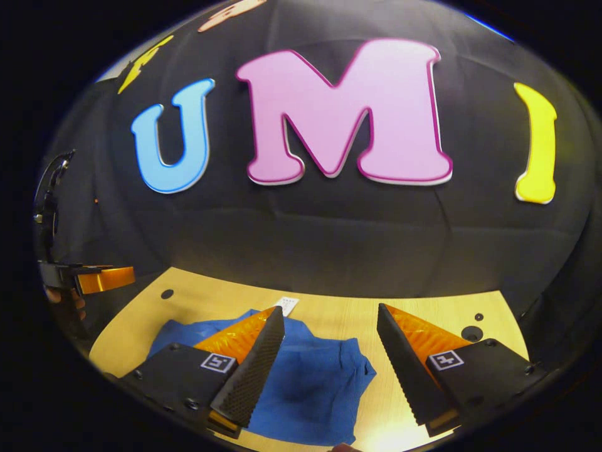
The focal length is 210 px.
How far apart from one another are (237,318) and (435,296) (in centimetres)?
48.9

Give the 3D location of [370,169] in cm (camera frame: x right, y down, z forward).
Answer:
(10.7, -10.3, 29.3)

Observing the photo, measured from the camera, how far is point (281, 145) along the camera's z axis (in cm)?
31.6

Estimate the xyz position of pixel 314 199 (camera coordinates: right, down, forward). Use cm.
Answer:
(2.3, -5.3, 35.2)

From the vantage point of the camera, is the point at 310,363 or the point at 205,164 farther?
the point at 205,164

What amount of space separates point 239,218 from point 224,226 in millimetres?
58

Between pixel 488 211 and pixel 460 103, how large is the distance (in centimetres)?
23.2

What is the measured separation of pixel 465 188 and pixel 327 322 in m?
0.41

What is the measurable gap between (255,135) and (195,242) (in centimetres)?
37.8

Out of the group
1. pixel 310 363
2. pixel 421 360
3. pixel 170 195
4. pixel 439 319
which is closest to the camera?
pixel 421 360

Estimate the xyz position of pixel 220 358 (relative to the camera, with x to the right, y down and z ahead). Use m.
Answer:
(-0.040, 0.067, 0.067)

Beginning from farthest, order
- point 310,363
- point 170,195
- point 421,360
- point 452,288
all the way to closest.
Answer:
point 170,195
point 452,288
point 310,363
point 421,360

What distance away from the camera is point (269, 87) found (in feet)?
0.86

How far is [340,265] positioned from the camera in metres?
0.41

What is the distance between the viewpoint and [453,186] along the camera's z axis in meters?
0.26

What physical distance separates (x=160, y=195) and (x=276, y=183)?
38.5cm

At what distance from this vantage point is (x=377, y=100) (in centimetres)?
23.1

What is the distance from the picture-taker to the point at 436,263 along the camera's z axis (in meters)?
0.34

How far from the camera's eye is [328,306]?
0.44 metres

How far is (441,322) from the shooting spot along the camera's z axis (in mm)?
304

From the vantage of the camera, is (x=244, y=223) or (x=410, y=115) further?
(x=244, y=223)

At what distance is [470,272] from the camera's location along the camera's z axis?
1.062 ft

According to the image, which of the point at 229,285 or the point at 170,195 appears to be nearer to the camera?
the point at 170,195
